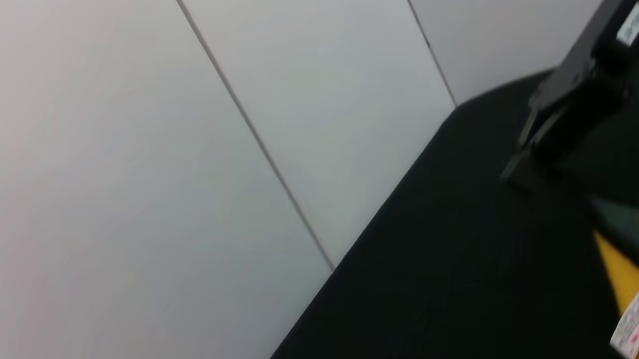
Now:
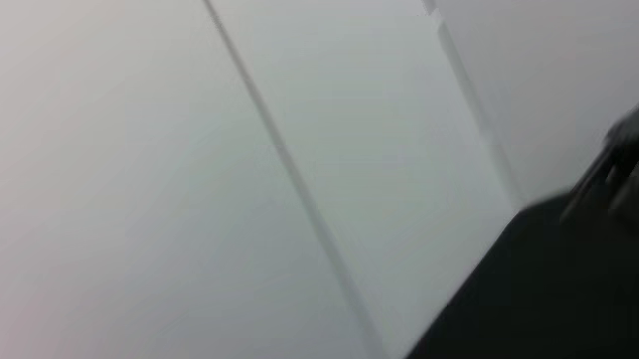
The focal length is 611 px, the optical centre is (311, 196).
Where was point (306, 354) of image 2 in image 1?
[231, 259]
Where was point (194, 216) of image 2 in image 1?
[93, 109]
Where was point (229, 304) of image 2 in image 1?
[142, 207]
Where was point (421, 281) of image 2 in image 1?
[352, 181]
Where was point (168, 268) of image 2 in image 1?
[65, 168]
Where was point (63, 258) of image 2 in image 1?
out of view
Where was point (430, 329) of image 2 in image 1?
[362, 229]
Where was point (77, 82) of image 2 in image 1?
out of view
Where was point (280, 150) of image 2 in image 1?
[193, 36]
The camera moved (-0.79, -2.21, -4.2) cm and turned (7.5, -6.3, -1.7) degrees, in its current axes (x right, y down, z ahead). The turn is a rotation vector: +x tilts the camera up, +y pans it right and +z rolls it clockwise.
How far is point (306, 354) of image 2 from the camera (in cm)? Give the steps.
Match in image 1: (231, 259)
Lens distortion: small
Corrected for the turn = (231, 259) rotated by (-7.5, 6.3, 1.7) degrees = (295, 339)
Shift in y = 339 − 354 = -15 px
Pixels from centre = 339 − 196 = 143 px
Depth = (focal length × move down − pixels from centre × move ahead) / shift = (611 × (-2.21) − 143 × (-4.2)) / (-15) = (-1350.31 − (-600.6)) / (-15) = -749.71 / (-15) = 50.0 cm
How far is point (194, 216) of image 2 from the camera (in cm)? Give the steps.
Match in image 1: (93, 109)
Lens distortion: small
Corrected for the turn = (93, 109) rotated by (-7.5, 6.3, 1.7) degrees = (169, 186)
Shift in y = 186 − 216 = -30 px
Pixels from centre = 186 − 196 = -10 px
Depth = (focal length × move down − pixels from centre × move ahead) / shift = (611 × (-2.21) − (-10) × (-4.2)) / (-30) = (-1350.31 − 42) / (-30) = -1392.31 / (-30) = 46.4 cm
